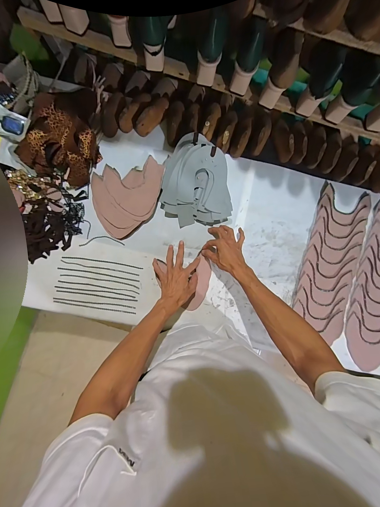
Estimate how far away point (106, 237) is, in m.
0.625
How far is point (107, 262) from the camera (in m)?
0.619
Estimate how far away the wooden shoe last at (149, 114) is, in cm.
63.0
